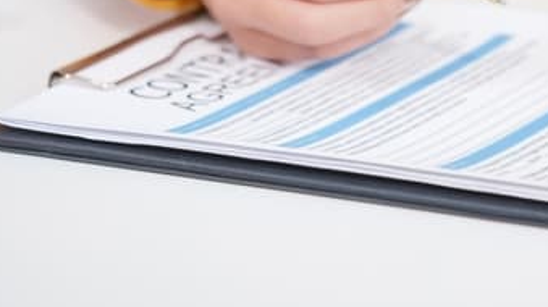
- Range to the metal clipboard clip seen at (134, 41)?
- Close to 963mm.
